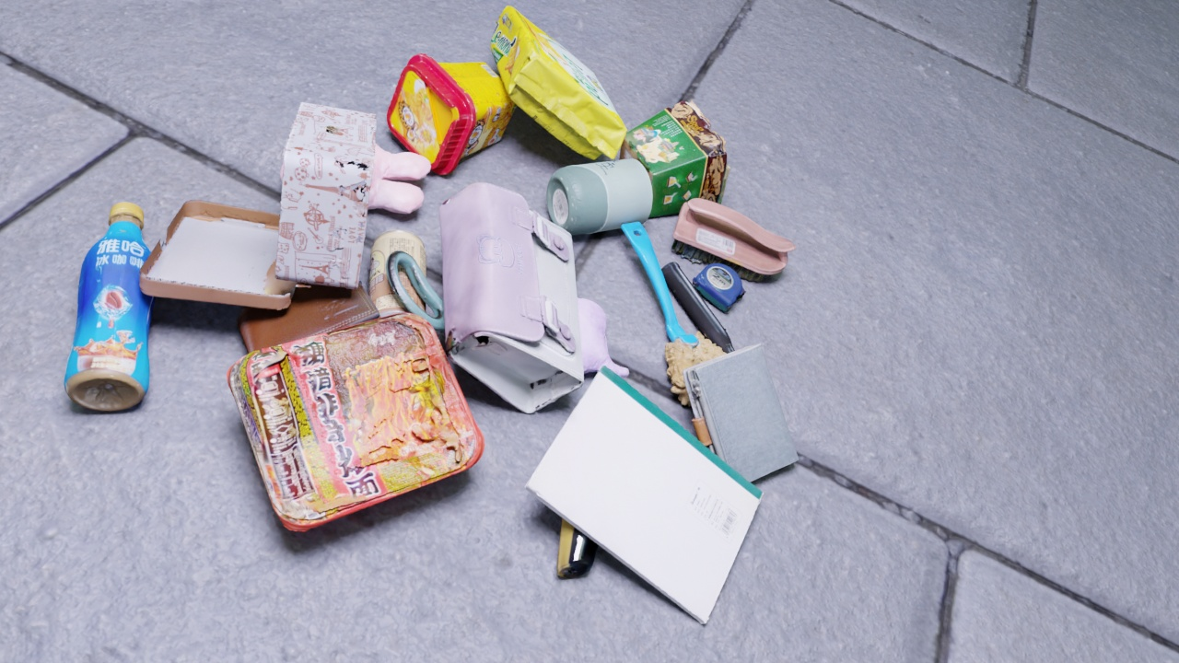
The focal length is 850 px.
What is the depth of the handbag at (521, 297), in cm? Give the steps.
Edge pixels: (500, 186), (519, 410)
Physical size parallel to the image plane ≈ 22.6 cm
Size in the image = sqrt((519 - 500)^2 + (410 - 186)^2) = 225 px
Depth = focal length * physical size / size in the image = 850 * 22.6 / 225 = 85.4 cm
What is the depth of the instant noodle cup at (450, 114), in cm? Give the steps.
Edge pixels: (387, 113), (512, 113)
Physical size parallel to the image plane ≈ 15.2 cm
Size in the image = 512 - 387 = 125 px
Depth = focal length * physical size / size in the image = 850 * 15.2 / 125 = 103.4 cm
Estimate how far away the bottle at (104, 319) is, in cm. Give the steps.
Edge pixels: (117, 202), (110, 411)
Physical size parallel to the image plane ≈ 19.4 cm
Size in the image = sqrt((117 - 110)^2 + (411 - 202)^2) = 209 px
Depth = focal length * physical size / size in the image = 850 * 19.4 / 209 = 78.9 cm
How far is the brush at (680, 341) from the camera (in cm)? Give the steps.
Edge pixels: (632, 221), (689, 405)
Physical size parallel to the image plane ≈ 21.7 cm
Size in the image = sqrt((689 - 632)^2 + (405 - 221)^2) = 193 px
Depth = focal length * physical size / size in the image = 850 * 21.7 / 193 = 95.6 cm
